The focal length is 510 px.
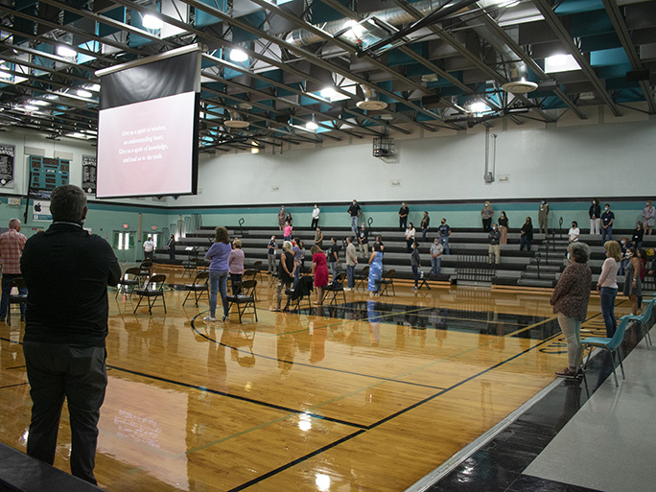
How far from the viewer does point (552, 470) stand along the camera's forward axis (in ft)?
10.3

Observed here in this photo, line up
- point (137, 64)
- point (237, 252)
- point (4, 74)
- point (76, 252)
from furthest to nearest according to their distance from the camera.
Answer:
point (4, 74) > point (237, 252) > point (137, 64) > point (76, 252)

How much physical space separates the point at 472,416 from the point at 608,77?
12.8 meters

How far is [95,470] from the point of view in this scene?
10.2 ft

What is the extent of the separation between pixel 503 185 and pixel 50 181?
21.3 metres

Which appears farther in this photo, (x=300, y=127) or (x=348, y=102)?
(x=300, y=127)

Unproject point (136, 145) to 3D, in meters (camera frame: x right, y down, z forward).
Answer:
(-2.44, -1.28, 6.48)

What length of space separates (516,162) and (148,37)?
46.7 feet

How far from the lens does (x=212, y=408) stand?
14.3 feet

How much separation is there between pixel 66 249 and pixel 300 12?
29.4 feet

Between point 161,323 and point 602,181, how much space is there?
53.4 ft

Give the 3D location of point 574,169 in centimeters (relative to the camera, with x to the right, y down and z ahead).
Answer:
(901, -280, 1879)

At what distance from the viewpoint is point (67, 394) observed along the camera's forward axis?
2.44 m

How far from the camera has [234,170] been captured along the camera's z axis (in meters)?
28.1

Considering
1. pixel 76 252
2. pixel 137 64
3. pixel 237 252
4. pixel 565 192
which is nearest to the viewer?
pixel 76 252

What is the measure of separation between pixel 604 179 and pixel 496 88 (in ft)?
19.3

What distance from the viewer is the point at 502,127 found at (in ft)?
65.9

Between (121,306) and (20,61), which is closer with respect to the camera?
(121,306)

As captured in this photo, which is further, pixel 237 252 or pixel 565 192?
pixel 565 192

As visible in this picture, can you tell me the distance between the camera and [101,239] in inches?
97.2

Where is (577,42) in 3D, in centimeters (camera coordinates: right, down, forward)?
(571, -465, 1177)

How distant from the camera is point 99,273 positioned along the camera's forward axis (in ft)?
8.01

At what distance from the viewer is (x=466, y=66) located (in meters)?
13.2
